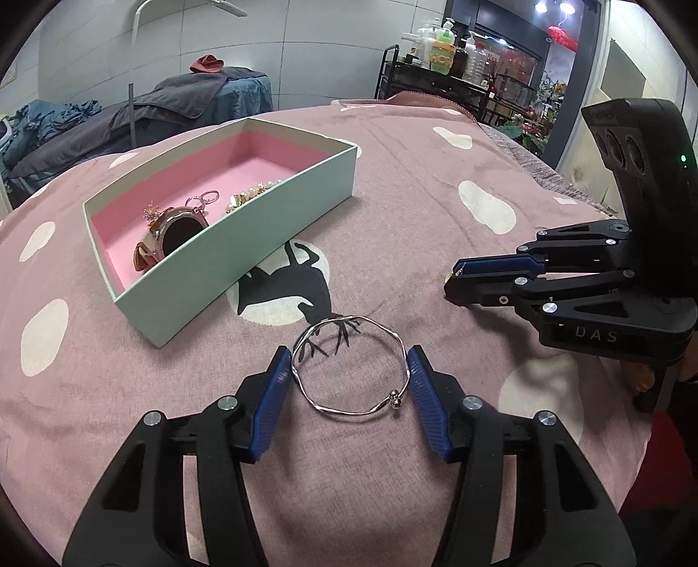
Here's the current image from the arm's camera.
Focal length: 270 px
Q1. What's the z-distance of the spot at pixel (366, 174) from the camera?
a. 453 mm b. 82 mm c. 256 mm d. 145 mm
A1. c. 256 mm

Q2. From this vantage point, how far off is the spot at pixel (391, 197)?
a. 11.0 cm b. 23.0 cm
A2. b. 23.0 cm

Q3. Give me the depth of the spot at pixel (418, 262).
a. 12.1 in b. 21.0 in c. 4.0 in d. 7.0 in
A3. d. 7.0 in

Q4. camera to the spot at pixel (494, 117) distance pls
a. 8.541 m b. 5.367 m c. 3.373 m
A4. c. 3.373 m

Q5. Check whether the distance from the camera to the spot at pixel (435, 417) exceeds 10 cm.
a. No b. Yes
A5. a. No

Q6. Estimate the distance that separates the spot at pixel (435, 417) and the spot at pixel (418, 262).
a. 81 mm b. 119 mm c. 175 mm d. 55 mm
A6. b. 119 mm

